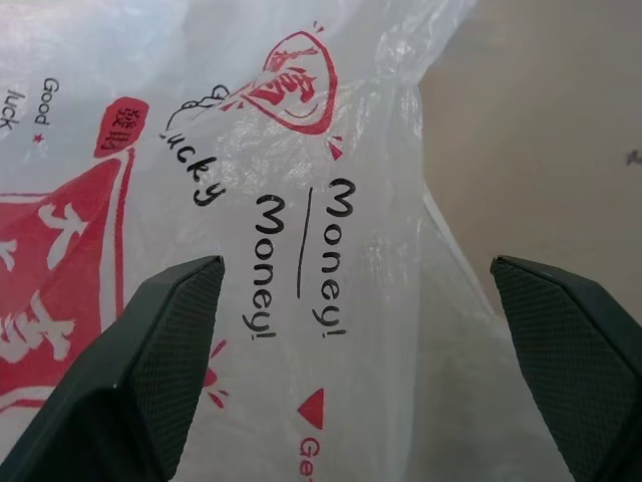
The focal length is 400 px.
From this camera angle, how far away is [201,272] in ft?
0.290

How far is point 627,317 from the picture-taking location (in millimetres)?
68

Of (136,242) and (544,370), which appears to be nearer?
(544,370)

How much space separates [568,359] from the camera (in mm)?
73

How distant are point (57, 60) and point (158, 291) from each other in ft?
0.576

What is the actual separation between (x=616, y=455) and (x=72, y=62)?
241mm

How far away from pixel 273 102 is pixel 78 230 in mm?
86

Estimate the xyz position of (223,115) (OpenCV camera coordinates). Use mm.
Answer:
(-36, -46, 143)

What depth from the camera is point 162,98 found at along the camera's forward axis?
0.185 meters

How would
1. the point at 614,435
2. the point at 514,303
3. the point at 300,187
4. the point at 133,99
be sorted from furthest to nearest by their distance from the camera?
1. the point at 133,99
2. the point at 300,187
3. the point at 514,303
4. the point at 614,435

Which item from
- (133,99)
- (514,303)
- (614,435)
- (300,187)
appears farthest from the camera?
(133,99)

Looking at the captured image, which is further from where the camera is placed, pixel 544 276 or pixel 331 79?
pixel 331 79

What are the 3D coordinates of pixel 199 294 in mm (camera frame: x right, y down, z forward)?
(-27, 11, 87)

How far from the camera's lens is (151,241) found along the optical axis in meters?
0.130

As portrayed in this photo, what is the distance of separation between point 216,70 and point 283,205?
3.90 inches

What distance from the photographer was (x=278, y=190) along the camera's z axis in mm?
129

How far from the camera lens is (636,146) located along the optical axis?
0.158 meters

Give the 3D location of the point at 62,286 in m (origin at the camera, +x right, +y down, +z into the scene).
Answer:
(-0.094, 0.016, 0.141)

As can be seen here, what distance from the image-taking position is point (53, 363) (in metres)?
0.136

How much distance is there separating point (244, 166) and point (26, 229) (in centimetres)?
9.3

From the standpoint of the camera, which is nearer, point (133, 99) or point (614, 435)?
point (614, 435)

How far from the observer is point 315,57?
0.158 metres
